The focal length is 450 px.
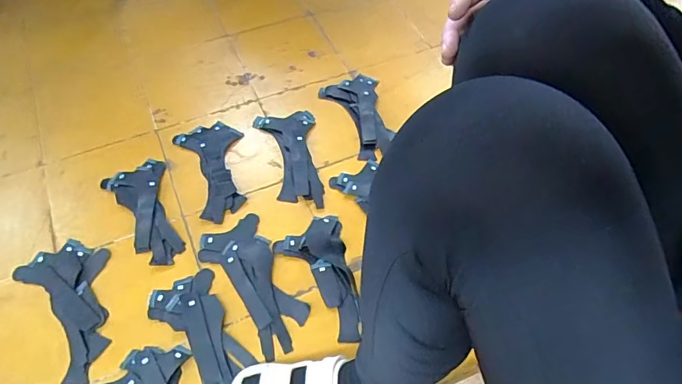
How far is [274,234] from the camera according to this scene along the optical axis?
2.405 ft

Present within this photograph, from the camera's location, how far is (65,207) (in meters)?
0.734

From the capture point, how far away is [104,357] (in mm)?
622

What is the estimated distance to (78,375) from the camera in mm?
608

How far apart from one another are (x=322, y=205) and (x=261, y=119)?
218 mm

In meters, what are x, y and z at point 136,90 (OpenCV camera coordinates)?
(-0.393, -0.196, 0.857)

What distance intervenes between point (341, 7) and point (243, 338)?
2.533ft

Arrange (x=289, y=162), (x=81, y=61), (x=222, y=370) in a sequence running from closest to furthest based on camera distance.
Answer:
(x=222, y=370)
(x=289, y=162)
(x=81, y=61)

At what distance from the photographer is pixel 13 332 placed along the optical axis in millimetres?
632

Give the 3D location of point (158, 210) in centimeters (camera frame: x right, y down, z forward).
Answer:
(-30.3, 3.2, 74.2)

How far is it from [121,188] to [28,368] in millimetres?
292

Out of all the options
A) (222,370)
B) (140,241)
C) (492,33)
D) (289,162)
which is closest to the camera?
(492,33)

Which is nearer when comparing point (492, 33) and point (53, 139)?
point (492, 33)

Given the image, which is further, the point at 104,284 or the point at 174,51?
the point at 174,51

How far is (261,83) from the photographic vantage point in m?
0.899

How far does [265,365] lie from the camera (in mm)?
600

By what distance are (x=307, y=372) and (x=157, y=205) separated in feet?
1.248

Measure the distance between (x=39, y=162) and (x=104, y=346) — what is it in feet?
1.215

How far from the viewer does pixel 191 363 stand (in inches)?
24.52

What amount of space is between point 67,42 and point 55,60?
0.152 feet

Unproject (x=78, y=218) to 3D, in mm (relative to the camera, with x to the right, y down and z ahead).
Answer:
(-425, 42, 723)

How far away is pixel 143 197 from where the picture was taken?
747mm
